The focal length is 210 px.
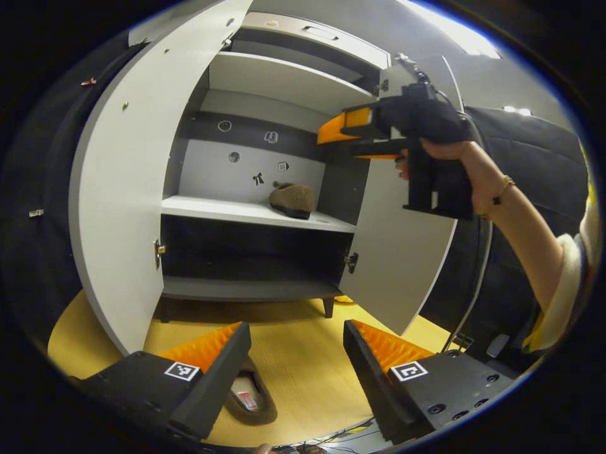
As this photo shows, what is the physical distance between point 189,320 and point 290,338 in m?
0.264

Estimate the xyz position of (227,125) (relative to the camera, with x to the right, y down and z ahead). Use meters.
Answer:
(-0.244, -0.380, 0.550)

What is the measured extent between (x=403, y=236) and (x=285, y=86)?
58.3cm

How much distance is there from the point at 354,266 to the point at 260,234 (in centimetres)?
33.9

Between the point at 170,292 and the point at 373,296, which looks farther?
the point at 373,296

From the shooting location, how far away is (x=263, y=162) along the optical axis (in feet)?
2.089

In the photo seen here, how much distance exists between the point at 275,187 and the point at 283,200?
202 millimetres

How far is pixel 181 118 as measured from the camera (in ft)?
1.105

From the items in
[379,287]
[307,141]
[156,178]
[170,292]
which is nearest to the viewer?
[156,178]

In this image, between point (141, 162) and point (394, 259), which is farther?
point (394, 259)

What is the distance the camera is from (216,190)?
60.6 centimetres

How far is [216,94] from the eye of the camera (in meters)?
0.494

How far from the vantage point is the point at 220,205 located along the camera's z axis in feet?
1.531

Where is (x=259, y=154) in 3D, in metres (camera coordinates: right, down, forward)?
(-0.145, -0.276, 0.621)

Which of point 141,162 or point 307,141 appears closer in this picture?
point 141,162

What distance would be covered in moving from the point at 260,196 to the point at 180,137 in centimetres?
35.1

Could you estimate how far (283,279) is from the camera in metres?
0.527

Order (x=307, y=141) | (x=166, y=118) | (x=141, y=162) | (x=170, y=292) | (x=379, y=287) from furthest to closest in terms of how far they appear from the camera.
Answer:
1. (x=307, y=141)
2. (x=379, y=287)
3. (x=170, y=292)
4. (x=166, y=118)
5. (x=141, y=162)

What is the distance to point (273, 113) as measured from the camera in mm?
589

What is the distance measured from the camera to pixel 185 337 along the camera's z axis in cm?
34.1

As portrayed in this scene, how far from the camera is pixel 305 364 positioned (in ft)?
1.151

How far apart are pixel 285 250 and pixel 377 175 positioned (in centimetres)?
43.8

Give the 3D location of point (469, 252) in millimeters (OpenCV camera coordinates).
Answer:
(700, 117, 629)
